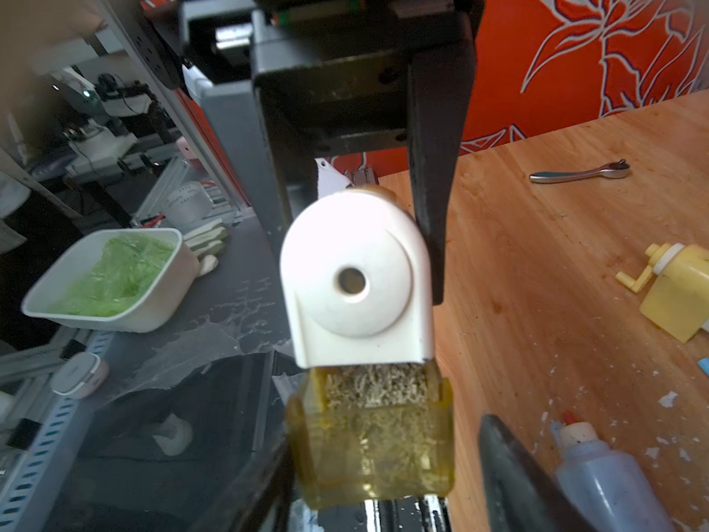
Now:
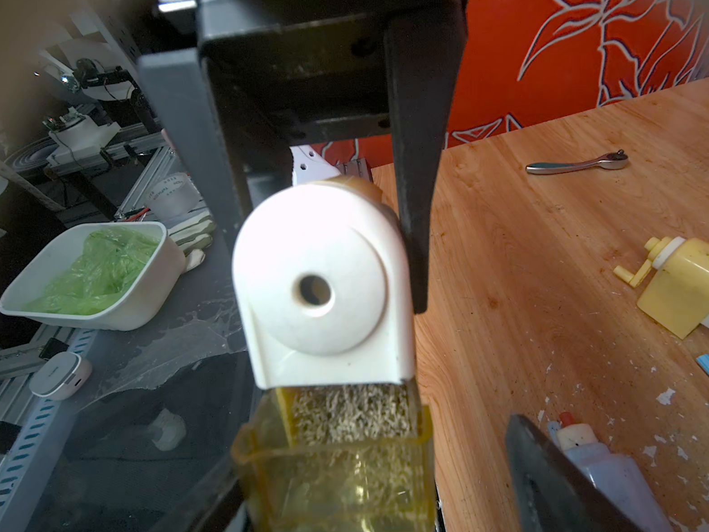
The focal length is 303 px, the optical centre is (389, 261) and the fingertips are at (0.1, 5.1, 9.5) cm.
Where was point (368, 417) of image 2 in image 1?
[392, 396]
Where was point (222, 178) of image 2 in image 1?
[269, 187]
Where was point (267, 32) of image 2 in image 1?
[310, 66]
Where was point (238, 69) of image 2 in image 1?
[281, 95]
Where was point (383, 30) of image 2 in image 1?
[407, 63]
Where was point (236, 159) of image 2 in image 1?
[279, 171]
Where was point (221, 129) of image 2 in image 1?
[270, 146]
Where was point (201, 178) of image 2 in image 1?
[251, 188]
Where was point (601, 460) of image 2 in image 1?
[602, 456]
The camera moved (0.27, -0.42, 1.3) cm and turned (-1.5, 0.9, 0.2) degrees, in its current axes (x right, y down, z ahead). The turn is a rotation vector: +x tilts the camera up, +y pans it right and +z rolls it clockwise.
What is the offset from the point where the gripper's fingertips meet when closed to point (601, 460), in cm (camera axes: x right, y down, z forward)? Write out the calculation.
In image 1: (602, 456)
Lens distortion: small
Without the rotation = (602, 456) rotated by (1.5, -0.9, -0.2) degrees = (592, 442)
Disparity in y = 442 - 460 = -18 px
Pixels from centre = 442 - 261 = 181 px
Depth = (focal length * move down - pixels from centre * move ahead) / disparity = (303 * (-0.42) - 181 * 1.3) / (-18) = (-127.26 - 235.3) / (-18) = -362.56 / (-18) = 20.1 cm
Right of the camera: about 14.1 cm
Down from the camera: about 12.3 cm
Offset = (right, down, depth) - fingertips = (14.1, 12.3, 20.1) - (0.1, 5.1, 9.5) = (14.0, 7.2, 10.6) cm
Between the fingers? no
